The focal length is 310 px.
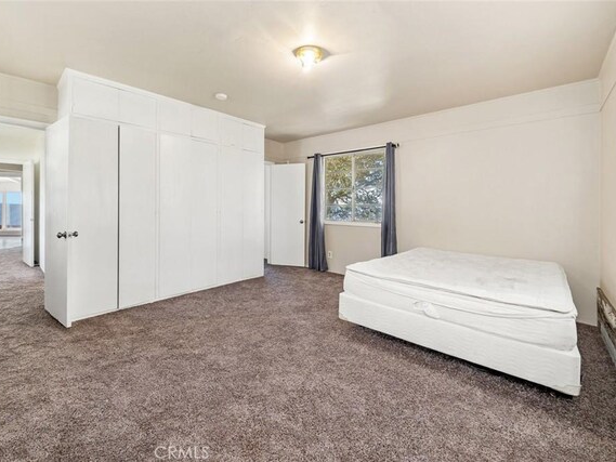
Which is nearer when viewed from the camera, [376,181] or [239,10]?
[239,10]

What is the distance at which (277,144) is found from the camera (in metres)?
6.12

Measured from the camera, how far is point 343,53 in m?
2.66

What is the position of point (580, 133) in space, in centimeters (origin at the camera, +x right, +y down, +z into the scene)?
(280, -100, 329)

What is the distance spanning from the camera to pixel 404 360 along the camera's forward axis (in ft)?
7.73

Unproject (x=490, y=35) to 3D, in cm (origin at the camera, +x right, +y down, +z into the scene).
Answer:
(138, -148, 239)

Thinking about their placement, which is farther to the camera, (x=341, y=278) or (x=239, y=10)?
(x=341, y=278)

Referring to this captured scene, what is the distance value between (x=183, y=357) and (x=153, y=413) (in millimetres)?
662

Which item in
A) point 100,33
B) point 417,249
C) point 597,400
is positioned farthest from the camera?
point 417,249

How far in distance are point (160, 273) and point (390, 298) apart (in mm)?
2707

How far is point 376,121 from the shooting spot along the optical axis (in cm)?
473

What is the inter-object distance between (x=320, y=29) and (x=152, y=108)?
2265 mm

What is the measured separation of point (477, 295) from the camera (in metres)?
2.18

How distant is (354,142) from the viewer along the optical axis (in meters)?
5.16

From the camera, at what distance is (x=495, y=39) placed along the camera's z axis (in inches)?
96.5

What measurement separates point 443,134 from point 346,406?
3.70 metres

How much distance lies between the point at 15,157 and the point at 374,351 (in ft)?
24.4

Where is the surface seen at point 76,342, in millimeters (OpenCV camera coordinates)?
(-1948, 936, 2512)

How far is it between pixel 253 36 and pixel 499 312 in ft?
8.68

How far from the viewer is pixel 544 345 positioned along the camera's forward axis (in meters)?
1.91

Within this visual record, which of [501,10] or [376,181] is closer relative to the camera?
[501,10]

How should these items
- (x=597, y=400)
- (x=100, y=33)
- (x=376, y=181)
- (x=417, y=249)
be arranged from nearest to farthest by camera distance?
(x=597, y=400) < (x=100, y=33) < (x=417, y=249) < (x=376, y=181)

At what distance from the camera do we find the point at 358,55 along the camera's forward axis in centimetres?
270
